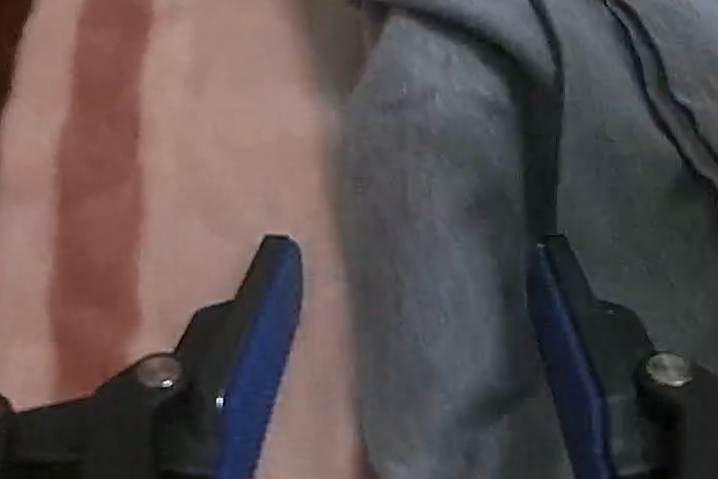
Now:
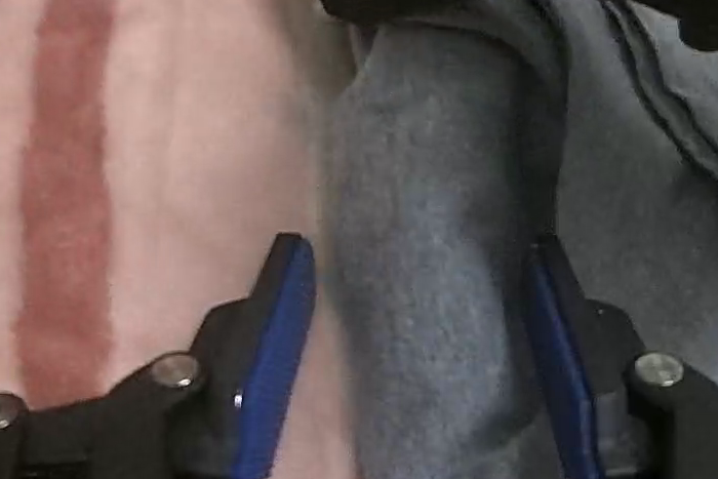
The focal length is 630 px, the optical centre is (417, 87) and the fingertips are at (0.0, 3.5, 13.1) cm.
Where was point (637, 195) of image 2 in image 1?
[636, 198]
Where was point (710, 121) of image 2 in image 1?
[711, 130]
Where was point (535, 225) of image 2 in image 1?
[537, 222]
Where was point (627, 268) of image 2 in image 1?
[625, 268]
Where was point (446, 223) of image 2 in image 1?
[450, 214]
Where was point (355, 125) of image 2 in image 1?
[367, 120]
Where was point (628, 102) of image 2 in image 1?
[631, 107]
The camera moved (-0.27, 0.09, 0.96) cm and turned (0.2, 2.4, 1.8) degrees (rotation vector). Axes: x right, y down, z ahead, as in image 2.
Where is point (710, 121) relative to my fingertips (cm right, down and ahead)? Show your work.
Same point in image 1: (711, 130)
Lens distortion: too large to triangulate
Estimated depth ~ 16.5 cm
Right of the camera ~ 8.3 cm
Down from the camera ~ 1.0 cm
Offset = (right, down, depth) - fingertips = (8.3, 1.0, 16.5) - (0.0, 3.5, 13.1) = (8.3, -2.5, 3.4) cm
Between the fingers? no
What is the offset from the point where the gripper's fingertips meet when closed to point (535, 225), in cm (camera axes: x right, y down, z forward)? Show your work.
Same point in image 1: (537, 222)
Lens distortion: small
With the camera's turn undone = (537, 222) rotated by (-0.2, -2.4, -1.8) degrees = (514, 220)
Disparity in x = 514 - 535 = -21 px
Pixels from centre = 514 - 417 = 97 px
Depth = (focal length * move right - pixels from centre * move ahead) / disparity = (630 * (-0.27) - 97 * 0.96) / (-21) = (-170.1 - 93.12) / (-21) = -263.22 / (-21) = 12.5 cm
Right of the camera = (x - centre x) * depth / focal length = (535 - 417) * 12.5 / 630 = 2.3 cm
Down from the camera = (y - centre y) * depth / focal length = (225 - 87) * 12.5 / 630 = 2.7 cm
Offset = (right, down, depth) - fingertips = (2.3, 2.7, 12.5) - (0.0, 3.5, 13.1) = (2.3, -0.8, -0.6) cm
Between the fingers? maybe
